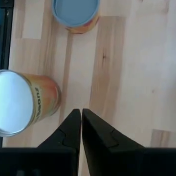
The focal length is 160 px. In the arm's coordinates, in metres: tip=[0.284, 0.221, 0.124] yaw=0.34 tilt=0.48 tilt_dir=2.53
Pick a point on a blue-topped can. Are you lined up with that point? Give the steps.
Blue-topped can: pixel (75, 14)
Spot straight below the gripper: (100, 104)
Error right in the image ~ -0.028 m
Error up in the image ~ 0.120 m
Image right, in the arm's axes = (cos(yaw), sin(yaw)) = (cos(0.34), sin(0.34)) = (0.943, 0.333)
Image up, in the arm's axes = (-sin(yaw), cos(yaw)) = (-0.333, 0.943)
Move = error right * image right + error up * image up = -0.028 * (0.943, 0.333) + 0.120 * (-0.333, 0.943) = (-0.066, 0.104) m
Target = tip + move = (0.284, 0.221) + (-0.066, 0.104) = (0.218, 0.325) m
Length of the move = sqrt((-0.066)**2 + 0.104**2) = 0.123 m
Lined up (within 0.02 m)? 0.123 >= 0.02, so no
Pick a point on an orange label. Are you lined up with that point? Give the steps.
Orange label: pixel (47, 95)
Spot straight below the gripper: (100, 104)
Error right in the image ~ -0.056 m
Error up in the image ~ 0.015 m
Image right, in the arm's axes = (cos(yaw), sin(yaw)) = (cos(0.34), sin(0.34)) = (0.943, 0.333)
Image up, in the arm's axes = (-sin(yaw), cos(yaw)) = (-0.333, 0.943)
Move = error right * image right + error up * image up = -0.056 * (0.943, 0.333) + 0.015 * (-0.333, 0.943) = (-0.058, -0.005) m
Target = tip + move = (0.284, 0.221) + (-0.058, -0.005) = (0.226, 0.216) m
Length of the move = sqrt((-0.058)**2 + (-0.005)**2) = 0.058 m
Lined up (within 0.02 m)? 0.058 >= 0.02, so no
